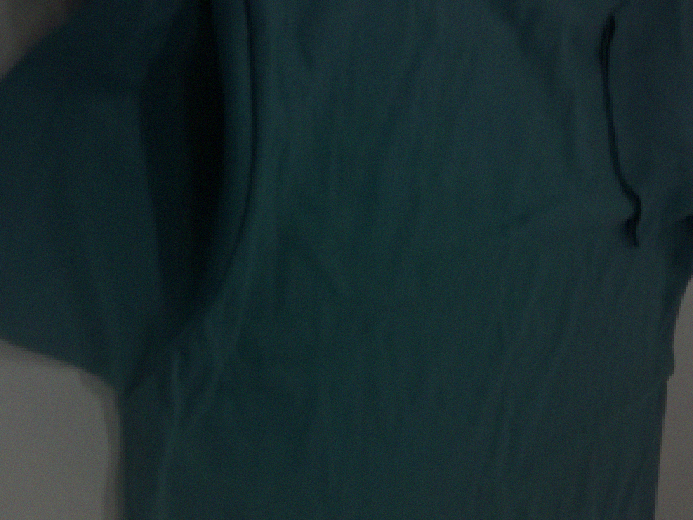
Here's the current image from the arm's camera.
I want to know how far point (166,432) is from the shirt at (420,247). 15.6 cm
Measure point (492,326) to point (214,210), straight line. 21.8 cm
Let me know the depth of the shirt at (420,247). 34.3 cm
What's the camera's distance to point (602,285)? 49.3 cm
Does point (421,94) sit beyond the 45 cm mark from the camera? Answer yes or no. no
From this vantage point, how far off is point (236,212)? 25.5 cm
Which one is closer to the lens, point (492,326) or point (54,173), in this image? point (54,173)
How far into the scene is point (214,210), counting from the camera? 24.9 cm
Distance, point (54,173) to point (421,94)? 17.8 cm
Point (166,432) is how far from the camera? 26.2 cm
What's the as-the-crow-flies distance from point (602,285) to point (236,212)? 33.8 cm
